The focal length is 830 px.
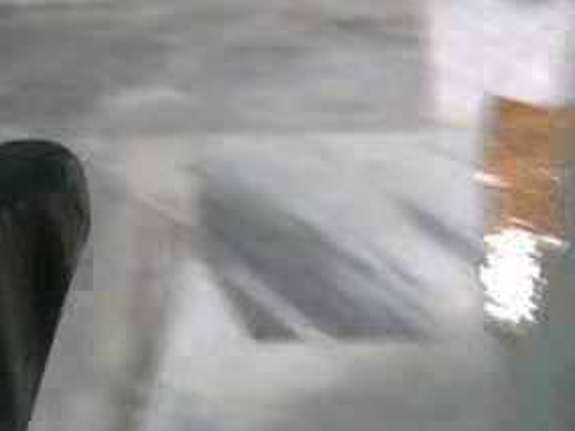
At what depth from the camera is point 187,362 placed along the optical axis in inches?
35.51

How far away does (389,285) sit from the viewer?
3.073 ft

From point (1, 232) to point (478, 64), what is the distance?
112.0cm

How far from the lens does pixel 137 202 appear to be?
1.034 meters

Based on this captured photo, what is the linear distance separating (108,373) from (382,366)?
29.0 cm

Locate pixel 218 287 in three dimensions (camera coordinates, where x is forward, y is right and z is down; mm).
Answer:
(952, -79, 80)

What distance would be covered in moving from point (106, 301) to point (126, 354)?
74mm

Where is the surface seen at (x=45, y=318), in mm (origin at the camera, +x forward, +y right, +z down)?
(90, -26, 11)

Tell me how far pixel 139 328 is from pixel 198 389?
3.95 inches

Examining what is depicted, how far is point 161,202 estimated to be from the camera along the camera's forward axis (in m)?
1.030

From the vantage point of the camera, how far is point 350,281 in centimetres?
94.2

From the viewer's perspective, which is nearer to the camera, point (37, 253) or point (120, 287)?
point (37, 253)

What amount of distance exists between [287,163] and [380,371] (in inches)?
11.78

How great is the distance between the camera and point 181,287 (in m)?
0.956

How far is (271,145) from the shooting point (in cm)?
107.2

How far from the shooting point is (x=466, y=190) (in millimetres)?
1005

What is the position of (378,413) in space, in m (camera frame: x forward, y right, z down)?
(0.859, 0.092, 0.198)

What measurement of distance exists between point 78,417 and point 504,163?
1.877 ft

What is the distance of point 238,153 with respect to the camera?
1.069 meters
